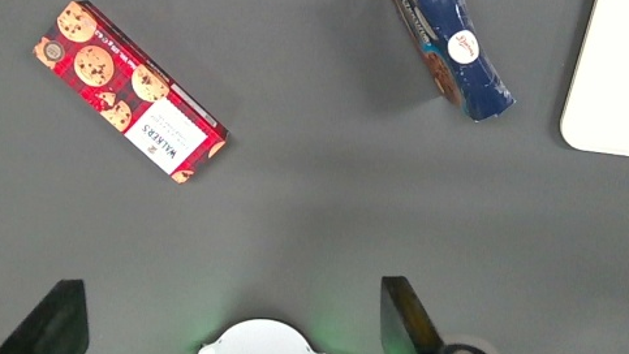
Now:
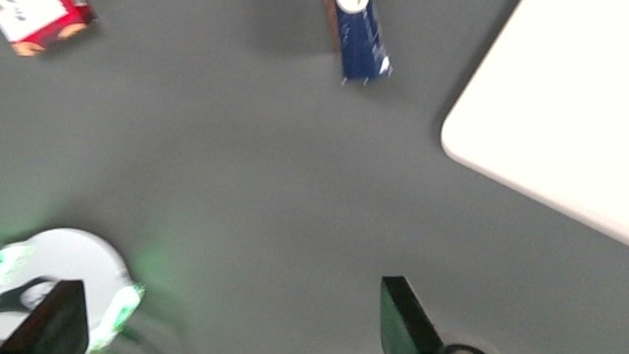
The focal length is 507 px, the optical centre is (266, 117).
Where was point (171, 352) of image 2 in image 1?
out of view
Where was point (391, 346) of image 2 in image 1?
on the gripper
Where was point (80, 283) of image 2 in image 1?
on the gripper
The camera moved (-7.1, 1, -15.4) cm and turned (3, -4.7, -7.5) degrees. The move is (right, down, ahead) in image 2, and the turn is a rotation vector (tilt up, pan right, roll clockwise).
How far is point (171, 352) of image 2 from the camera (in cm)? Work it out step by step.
Match in image 1: out of view, so can't triangulate
Estimated depth ≈ 63.9 cm
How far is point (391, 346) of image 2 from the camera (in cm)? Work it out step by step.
Match in image 1: it moves with the camera, so can't triangulate
Estimated depth ≈ 13.4 cm
